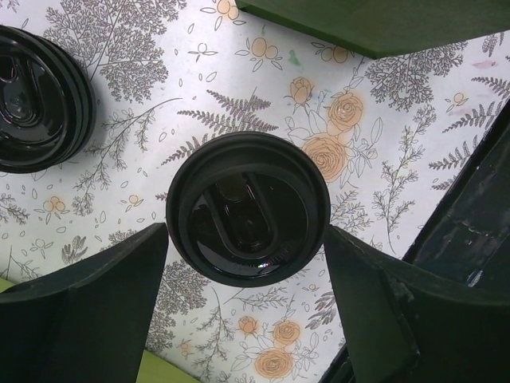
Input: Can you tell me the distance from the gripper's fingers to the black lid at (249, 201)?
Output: 16 mm
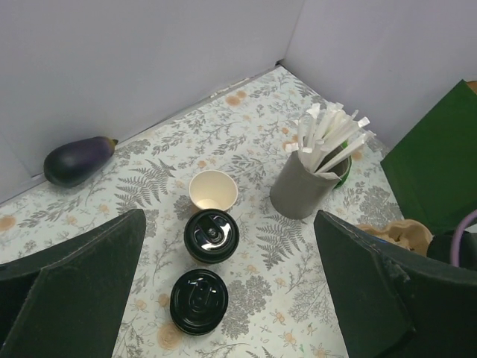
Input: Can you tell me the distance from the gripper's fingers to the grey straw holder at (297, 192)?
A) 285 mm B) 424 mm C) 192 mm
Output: B
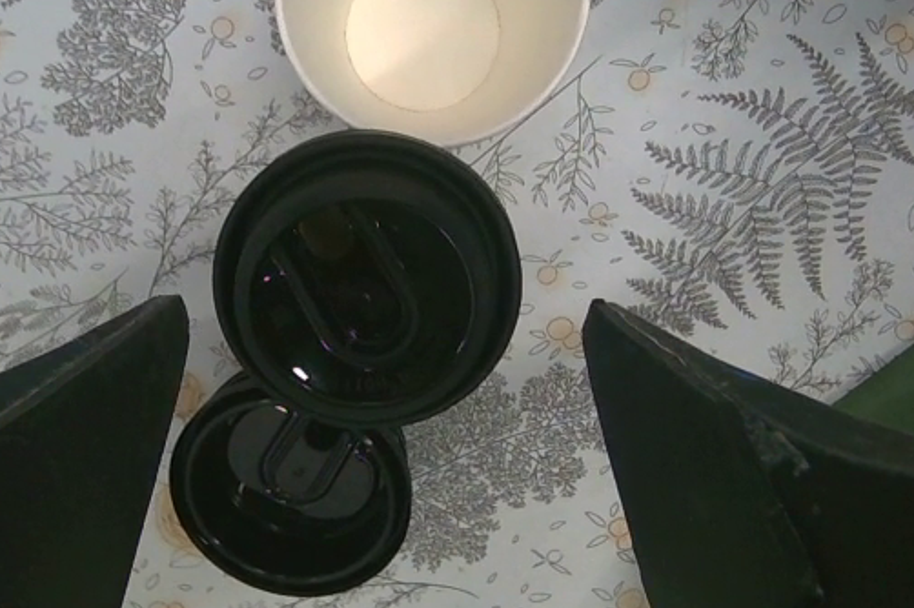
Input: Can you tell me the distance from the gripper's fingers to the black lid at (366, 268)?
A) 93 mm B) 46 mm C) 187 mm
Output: B
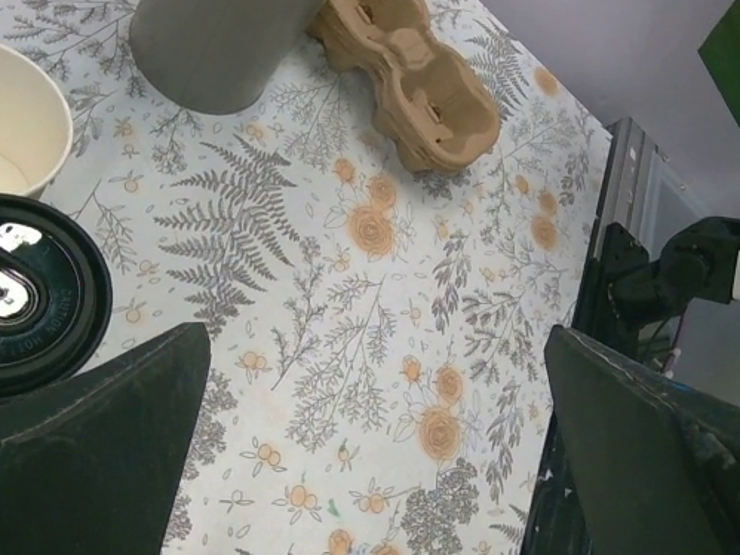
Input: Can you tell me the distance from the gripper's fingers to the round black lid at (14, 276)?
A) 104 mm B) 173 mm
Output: B
